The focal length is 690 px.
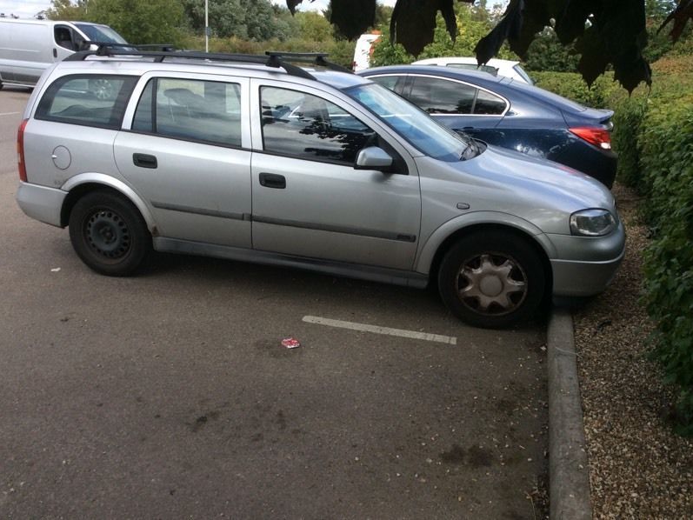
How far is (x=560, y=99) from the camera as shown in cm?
731

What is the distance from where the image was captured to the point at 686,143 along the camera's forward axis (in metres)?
5.02

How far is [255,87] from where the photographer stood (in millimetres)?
5110

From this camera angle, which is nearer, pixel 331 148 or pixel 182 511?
pixel 182 511

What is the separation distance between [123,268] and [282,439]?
2680 millimetres

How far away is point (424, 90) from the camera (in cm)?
752

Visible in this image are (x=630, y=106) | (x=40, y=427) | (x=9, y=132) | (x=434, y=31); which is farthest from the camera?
(x=9, y=132)

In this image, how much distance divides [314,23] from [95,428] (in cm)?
233

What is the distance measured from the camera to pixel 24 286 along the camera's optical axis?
549cm

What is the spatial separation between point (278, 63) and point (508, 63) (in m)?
6.86

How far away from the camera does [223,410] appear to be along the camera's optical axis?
3807 millimetres

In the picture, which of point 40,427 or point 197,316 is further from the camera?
point 197,316

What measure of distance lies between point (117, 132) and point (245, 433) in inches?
112

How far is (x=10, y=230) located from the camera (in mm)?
6904

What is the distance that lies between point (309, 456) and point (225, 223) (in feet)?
7.34

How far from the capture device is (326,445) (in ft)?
11.5

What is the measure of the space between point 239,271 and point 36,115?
6.72 feet

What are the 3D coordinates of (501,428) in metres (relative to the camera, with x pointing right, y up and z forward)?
(0.83, -0.90, 3.72)

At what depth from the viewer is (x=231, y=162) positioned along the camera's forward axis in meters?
5.03

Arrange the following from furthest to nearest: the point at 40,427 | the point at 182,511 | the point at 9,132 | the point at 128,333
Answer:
1. the point at 9,132
2. the point at 128,333
3. the point at 40,427
4. the point at 182,511

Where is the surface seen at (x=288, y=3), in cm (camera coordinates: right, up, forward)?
(-13, 57, 155)

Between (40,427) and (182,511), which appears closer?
(182,511)

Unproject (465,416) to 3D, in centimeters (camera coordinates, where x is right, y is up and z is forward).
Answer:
(66, -86, 383)
